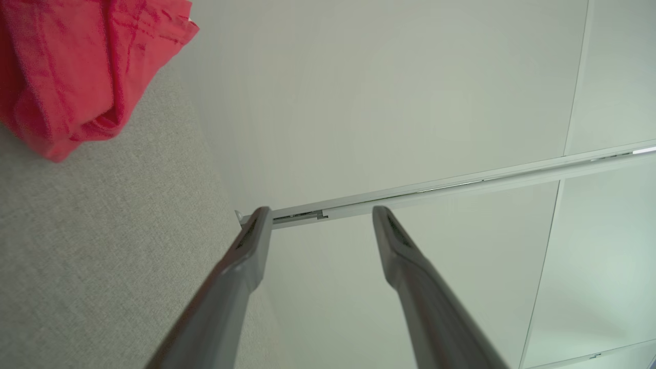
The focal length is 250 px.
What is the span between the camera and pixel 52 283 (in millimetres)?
129

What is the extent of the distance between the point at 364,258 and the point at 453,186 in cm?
36.5

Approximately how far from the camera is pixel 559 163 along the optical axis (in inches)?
29.12

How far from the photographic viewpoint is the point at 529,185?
772 mm

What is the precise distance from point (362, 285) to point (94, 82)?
2.954 feet

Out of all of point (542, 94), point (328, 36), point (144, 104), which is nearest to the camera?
point (144, 104)

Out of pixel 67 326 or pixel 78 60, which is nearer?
pixel 78 60

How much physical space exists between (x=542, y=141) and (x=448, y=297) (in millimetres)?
903

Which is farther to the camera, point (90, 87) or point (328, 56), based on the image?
point (328, 56)

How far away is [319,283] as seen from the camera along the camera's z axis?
885 mm

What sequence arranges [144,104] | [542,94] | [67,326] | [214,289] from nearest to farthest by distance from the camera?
1. [214,289]
2. [67,326]
3. [144,104]
4. [542,94]

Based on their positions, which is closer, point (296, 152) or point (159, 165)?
point (159, 165)

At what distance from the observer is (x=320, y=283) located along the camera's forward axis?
883 millimetres

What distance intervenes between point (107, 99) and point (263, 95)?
55.0cm

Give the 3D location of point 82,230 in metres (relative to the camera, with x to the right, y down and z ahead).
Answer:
(-0.154, 0.023, 0.152)

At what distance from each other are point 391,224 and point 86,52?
0.495 feet

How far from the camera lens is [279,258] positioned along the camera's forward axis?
2.739ft

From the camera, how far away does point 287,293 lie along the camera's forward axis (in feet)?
2.94

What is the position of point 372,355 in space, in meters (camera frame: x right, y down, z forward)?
(0.190, 0.684, 1.051)

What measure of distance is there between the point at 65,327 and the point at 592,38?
3.506ft

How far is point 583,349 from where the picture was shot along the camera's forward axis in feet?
3.70

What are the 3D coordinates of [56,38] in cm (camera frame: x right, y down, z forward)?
(-10.7, -6.1, 9.1)

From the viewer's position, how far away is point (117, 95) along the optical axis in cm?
12.8
